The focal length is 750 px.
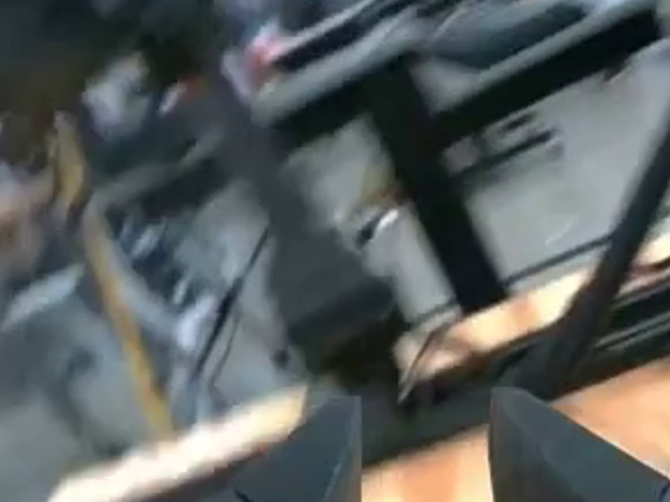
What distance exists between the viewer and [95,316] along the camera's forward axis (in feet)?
7.371

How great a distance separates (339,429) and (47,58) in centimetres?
10.5

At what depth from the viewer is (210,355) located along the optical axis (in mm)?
2339

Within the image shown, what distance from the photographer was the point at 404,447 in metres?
0.538

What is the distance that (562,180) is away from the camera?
300.1cm

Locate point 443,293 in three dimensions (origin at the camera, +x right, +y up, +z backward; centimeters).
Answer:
(14.3, -5.7, -97.4)

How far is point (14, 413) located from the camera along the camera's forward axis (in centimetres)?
364.3

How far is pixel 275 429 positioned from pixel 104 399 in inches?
89.20

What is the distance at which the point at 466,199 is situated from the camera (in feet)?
3.046

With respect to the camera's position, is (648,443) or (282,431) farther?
(282,431)

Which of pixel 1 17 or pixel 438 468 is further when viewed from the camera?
pixel 438 468

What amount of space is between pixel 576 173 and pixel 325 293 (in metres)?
2.714

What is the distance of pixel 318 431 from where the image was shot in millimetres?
85

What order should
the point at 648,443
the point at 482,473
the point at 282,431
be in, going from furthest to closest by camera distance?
1. the point at 282,431
2. the point at 482,473
3. the point at 648,443

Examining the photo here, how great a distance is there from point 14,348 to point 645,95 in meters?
2.920

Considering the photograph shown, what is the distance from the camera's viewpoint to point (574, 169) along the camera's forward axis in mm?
3053

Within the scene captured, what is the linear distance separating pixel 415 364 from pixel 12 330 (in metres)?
2.248

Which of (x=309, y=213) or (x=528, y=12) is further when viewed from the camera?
(x=528, y=12)

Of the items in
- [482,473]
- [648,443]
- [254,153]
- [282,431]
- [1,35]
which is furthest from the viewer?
[282,431]

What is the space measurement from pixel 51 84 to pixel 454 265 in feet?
2.721

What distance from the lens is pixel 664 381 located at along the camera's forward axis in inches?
18.83

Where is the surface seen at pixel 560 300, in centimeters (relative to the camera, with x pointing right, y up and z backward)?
(19.3, -4.3, -62.7)

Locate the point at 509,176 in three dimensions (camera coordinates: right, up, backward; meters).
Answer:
(0.797, 0.336, -3.380)
